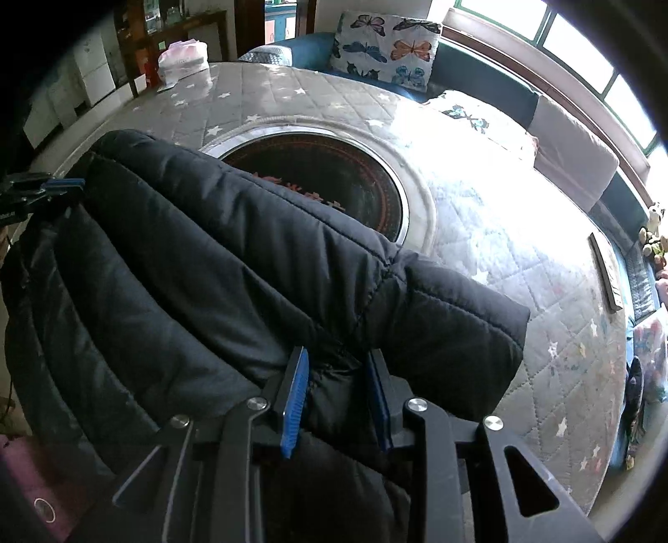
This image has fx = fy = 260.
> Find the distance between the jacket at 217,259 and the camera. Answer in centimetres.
12.2 cm
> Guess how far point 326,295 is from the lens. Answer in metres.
0.118 m
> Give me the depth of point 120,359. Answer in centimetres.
10.2 cm
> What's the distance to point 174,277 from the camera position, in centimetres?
12.1 cm
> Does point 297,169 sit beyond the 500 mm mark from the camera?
nope
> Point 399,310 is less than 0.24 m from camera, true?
yep
